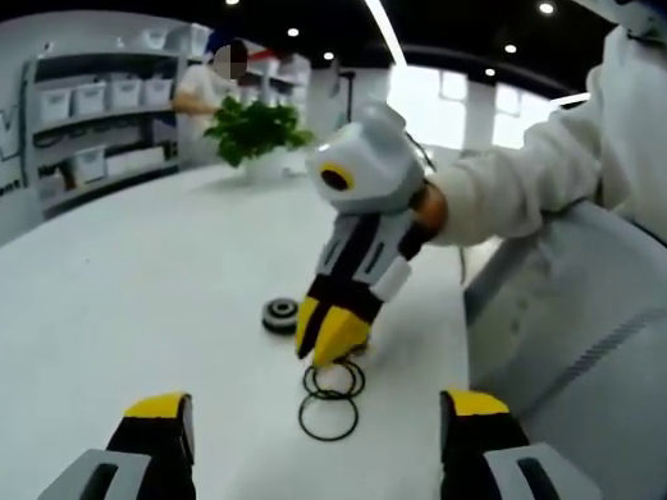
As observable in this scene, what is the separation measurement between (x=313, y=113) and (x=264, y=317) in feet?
17.680

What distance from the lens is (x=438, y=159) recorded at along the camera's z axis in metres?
4.715

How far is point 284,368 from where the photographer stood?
0.216 meters

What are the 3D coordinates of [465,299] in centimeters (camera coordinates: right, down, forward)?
(19.6, 7.0, 36.4)

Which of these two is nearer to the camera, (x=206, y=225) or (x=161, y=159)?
(x=206, y=225)

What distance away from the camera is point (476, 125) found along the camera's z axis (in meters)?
4.272

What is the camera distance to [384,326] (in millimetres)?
278

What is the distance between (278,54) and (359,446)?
480.2cm

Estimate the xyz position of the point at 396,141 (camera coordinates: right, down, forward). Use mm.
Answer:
(46, -78, 181)

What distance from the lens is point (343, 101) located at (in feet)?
15.208

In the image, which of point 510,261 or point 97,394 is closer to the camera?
point 97,394

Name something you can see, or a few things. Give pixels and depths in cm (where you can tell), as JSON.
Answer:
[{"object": "potted plant", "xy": [255, 129], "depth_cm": 76.9}, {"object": "rings", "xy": [328, 418]}]

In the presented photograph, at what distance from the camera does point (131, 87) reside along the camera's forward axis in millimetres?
1417

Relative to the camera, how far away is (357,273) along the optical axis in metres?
0.198

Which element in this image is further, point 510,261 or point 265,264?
point 265,264

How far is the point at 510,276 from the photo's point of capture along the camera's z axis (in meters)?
0.302

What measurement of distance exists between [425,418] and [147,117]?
2956mm

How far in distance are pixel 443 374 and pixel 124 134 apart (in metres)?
3.094
